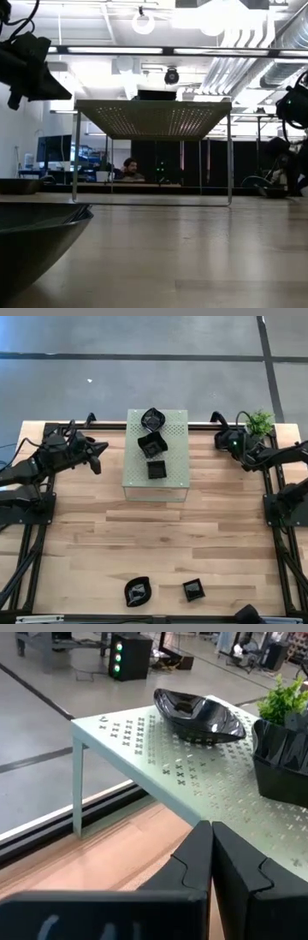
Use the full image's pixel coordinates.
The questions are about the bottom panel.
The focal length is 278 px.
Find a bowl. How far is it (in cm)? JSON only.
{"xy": [196, 715], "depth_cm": 28.7}
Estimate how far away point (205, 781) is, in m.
0.224
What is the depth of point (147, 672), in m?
3.580
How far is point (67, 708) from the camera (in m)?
2.545
